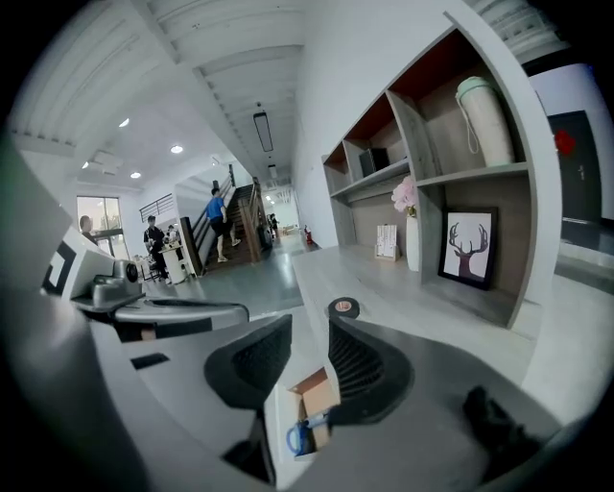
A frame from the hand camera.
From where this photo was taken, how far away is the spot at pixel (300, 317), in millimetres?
About 1116 millimetres
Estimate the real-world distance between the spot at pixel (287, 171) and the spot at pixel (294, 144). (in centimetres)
About 149.5 centimetres
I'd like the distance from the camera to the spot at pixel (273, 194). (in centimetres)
About 423.3 centimetres
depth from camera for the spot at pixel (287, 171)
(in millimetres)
About 4040 millimetres
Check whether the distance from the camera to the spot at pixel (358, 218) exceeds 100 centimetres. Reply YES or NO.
NO
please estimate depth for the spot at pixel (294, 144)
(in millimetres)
About 2597 millimetres
